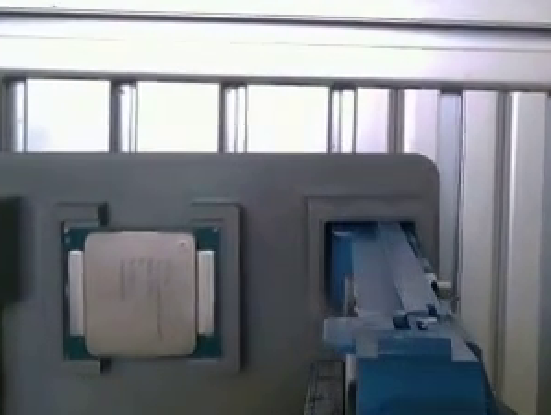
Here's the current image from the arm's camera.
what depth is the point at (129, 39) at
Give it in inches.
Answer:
10.8 in
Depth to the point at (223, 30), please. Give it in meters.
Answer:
0.273 m
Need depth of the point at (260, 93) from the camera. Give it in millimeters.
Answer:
275 mm
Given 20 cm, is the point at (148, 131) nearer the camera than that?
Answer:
no
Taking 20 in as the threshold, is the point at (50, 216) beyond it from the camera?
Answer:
no
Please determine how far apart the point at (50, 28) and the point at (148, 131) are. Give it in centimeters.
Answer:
5.2 cm
